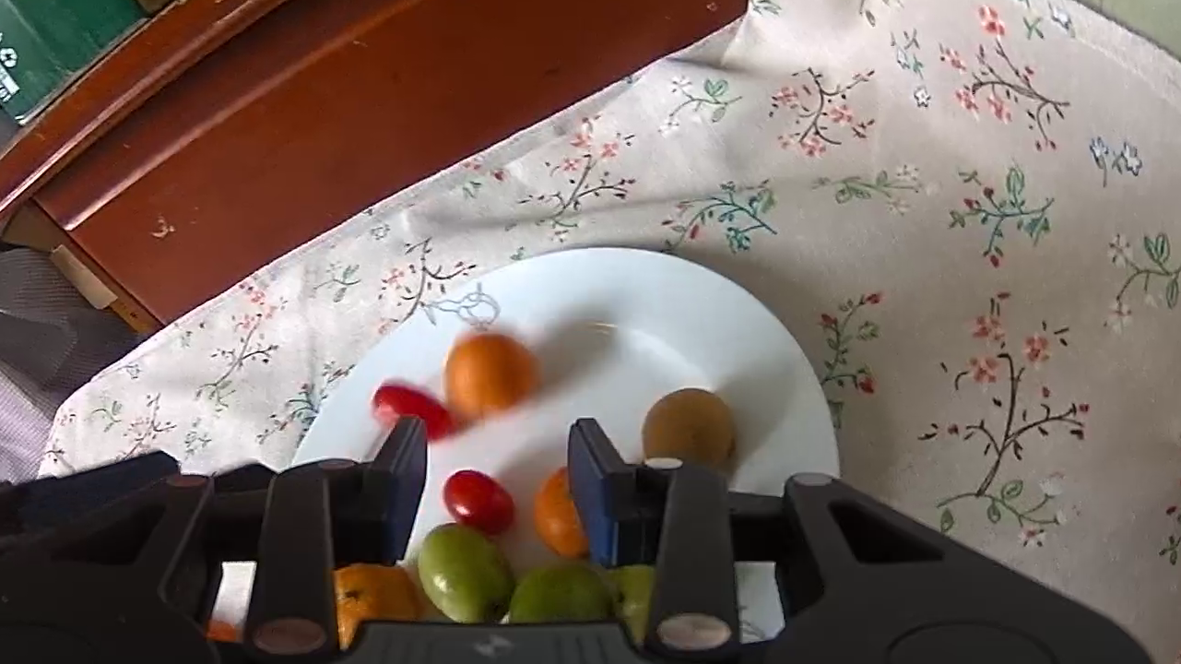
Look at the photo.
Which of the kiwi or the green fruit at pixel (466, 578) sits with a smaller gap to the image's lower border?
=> the green fruit
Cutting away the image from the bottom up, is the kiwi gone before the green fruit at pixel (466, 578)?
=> no
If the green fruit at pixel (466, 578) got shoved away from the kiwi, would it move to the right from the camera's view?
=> no
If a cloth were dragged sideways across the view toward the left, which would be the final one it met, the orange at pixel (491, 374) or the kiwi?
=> the orange
